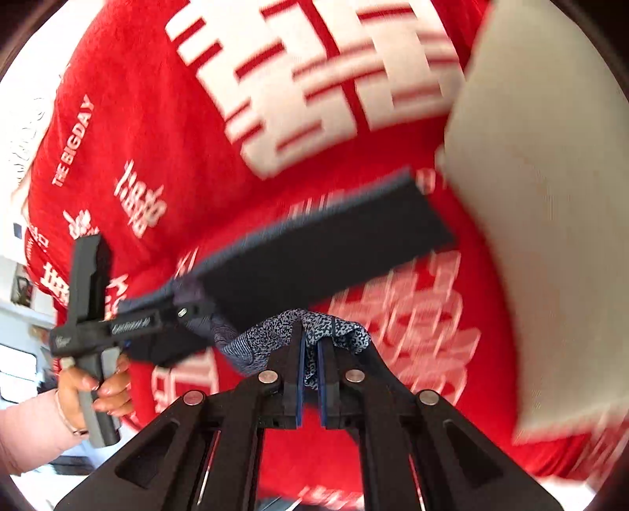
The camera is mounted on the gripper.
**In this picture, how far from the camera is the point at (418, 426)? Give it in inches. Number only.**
2.4

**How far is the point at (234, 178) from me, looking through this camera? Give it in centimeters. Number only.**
39.0

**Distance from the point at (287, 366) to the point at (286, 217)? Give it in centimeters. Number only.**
34.0

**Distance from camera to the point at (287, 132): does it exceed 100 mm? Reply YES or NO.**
YES.

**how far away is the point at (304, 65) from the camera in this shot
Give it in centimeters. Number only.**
22.8

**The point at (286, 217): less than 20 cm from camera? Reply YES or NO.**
NO.

